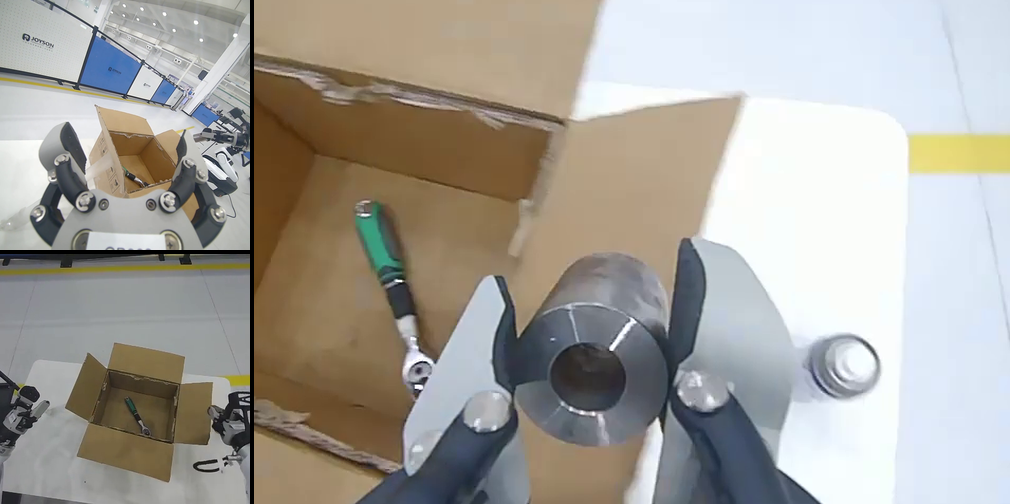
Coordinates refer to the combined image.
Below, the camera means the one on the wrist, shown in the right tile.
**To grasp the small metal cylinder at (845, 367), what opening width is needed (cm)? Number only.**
4.5

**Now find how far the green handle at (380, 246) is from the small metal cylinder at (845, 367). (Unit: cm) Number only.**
39.5

